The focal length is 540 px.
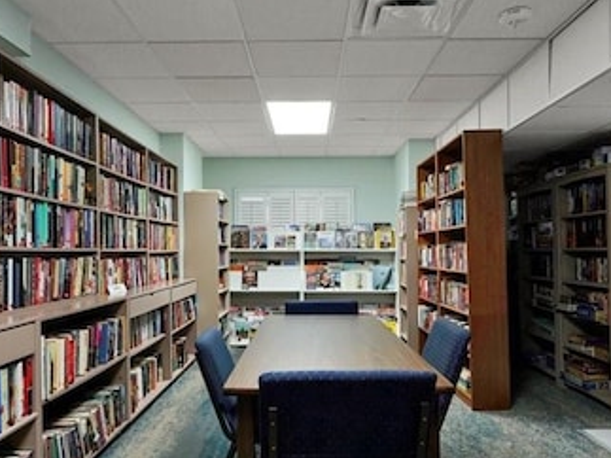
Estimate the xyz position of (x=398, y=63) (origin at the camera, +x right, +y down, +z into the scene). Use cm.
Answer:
(66, -117, 397)

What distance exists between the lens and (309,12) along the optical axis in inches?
125

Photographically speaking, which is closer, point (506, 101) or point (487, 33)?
point (487, 33)

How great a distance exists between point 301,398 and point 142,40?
2797mm

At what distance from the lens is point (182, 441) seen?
11.4 feet

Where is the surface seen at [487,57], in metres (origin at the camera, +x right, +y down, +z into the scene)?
(1.28, -1.19, 3.90)

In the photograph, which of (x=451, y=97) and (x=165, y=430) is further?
(x=451, y=97)

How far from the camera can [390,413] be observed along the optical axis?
170 cm

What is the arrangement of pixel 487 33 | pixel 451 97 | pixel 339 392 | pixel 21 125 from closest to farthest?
pixel 339 392 < pixel 21 125 < pixel 487 33 < pixel 451 97

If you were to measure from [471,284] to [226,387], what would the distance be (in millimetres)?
2792

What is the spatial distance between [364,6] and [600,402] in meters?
3.55

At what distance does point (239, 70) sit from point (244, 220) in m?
3.63

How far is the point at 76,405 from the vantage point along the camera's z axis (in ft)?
10.6

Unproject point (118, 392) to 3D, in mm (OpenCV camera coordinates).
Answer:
(-1241, 1091, 3543)

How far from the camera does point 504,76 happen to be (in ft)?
14.0

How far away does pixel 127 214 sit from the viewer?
4.42 meters

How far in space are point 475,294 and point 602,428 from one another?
1267mm

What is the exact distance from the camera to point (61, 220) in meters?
3.30

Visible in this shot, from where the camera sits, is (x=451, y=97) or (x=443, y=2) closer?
(x=443, y=2)

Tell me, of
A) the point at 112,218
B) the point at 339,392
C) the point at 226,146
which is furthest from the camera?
the point at 226,146

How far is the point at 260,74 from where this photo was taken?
424cm

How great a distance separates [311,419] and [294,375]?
166 millimetres

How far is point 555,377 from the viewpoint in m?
5.08
